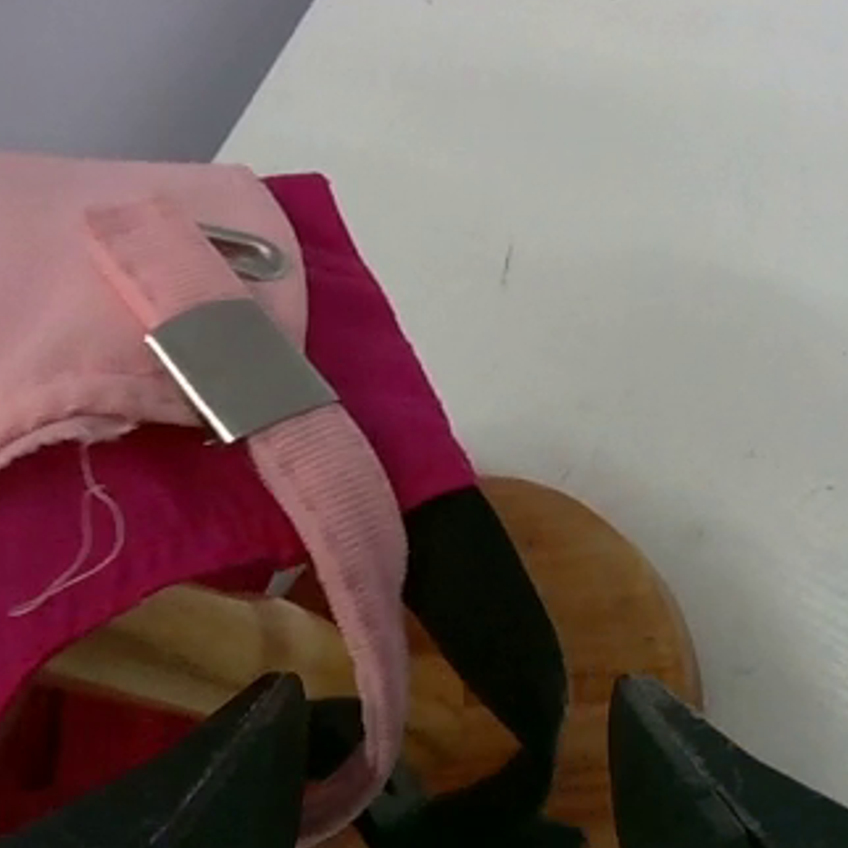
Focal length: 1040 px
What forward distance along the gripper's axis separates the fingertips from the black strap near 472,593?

1.1 centimeters

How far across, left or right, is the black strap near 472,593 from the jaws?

0.5 centimeters to the right

